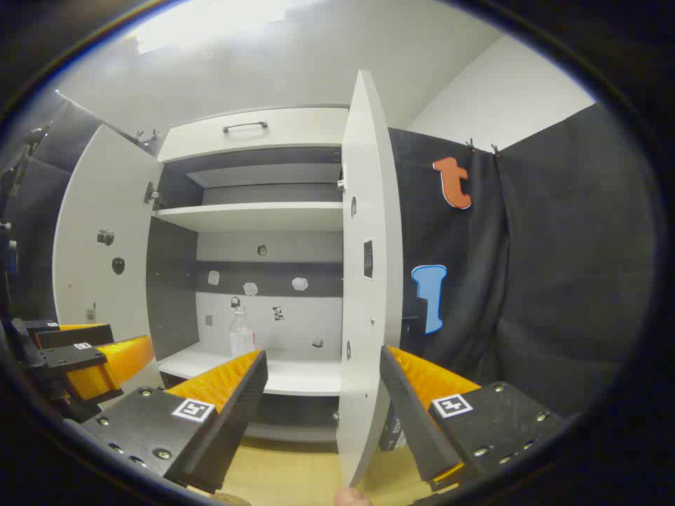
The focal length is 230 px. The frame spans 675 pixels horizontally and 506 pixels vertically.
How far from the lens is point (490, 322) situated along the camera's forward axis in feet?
2.535

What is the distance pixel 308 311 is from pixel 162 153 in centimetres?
70.4

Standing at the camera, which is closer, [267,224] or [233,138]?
[233,138]

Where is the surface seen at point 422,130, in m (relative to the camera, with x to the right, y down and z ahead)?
(0.784, -1.249, 1.665)

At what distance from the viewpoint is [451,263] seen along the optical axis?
2.618ft

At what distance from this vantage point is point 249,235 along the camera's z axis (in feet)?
2.337

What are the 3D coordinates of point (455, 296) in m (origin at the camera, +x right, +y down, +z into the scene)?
(0.467, 0.189, 0.794)

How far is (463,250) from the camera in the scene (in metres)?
0.803

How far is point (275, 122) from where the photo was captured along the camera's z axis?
444mm

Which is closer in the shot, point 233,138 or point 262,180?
point 233,138

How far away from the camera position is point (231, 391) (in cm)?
8.5

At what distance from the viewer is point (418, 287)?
0.785 meters

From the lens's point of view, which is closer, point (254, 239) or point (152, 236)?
point (152, 236)

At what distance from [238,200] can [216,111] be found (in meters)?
1.599

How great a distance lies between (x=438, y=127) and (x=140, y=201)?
1931 mm

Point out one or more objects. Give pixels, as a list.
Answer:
- bottle [241,334]

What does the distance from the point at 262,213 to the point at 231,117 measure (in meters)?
0.320

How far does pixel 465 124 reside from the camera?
110.9 cm
